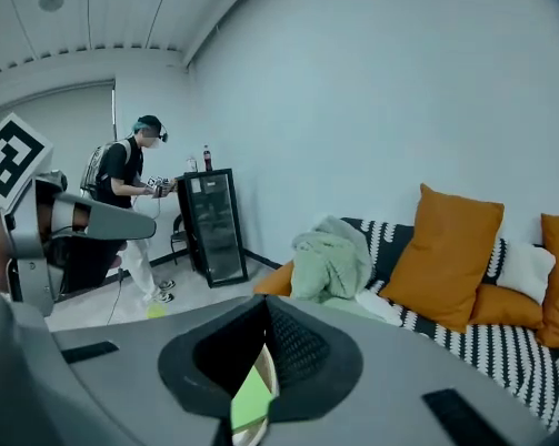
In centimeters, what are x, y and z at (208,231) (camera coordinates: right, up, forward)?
(-60.2, -7.5, 135.0)

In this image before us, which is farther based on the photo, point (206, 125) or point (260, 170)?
point (206, 125)

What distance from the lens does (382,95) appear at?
2.128 feet

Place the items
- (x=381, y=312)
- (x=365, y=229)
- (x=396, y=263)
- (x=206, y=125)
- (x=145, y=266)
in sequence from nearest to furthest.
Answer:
(x=381, y=312)
(x=396, y=263)
(x=365, y=229)
(x=145, y=266)
(x=206, y=125)

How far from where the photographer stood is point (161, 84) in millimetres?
1544

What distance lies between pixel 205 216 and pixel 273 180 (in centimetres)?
65.0

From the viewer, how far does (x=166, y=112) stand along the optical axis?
1.686 m

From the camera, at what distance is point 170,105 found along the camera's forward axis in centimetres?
170.3

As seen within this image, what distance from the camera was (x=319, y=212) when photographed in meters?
1.136

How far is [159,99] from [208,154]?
1405 mm

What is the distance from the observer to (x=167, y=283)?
1481 mm

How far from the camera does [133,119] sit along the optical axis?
1435 millimetres

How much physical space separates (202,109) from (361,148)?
2.108 meters

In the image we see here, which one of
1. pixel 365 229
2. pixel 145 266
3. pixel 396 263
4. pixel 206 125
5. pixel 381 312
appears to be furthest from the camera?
pixel 206 125

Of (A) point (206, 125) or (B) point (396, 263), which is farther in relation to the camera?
(A) point (206, 125)

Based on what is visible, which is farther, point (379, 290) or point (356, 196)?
point (356, 196)

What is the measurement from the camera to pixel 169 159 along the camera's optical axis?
184.4 cm

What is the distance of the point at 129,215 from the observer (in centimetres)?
12.2

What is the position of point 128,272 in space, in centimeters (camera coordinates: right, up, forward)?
(-189.8, -66.2, 162.7)

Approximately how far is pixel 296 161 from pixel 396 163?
25.30 inches

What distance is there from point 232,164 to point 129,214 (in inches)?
68.58

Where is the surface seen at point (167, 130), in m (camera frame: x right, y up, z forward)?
(-1.470, 1.224, 1.751)

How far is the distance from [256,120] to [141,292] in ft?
6.735
